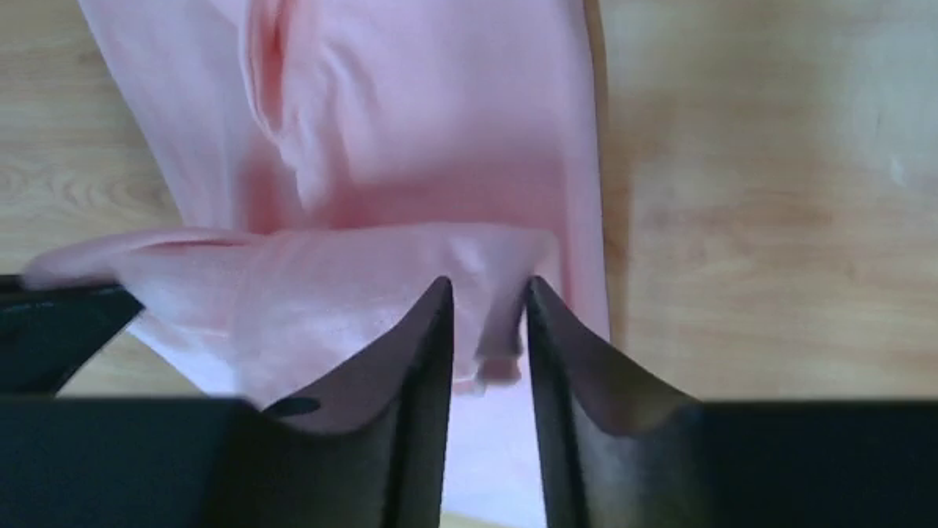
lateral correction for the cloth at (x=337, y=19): Left.
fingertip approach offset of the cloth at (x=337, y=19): 3.6in.
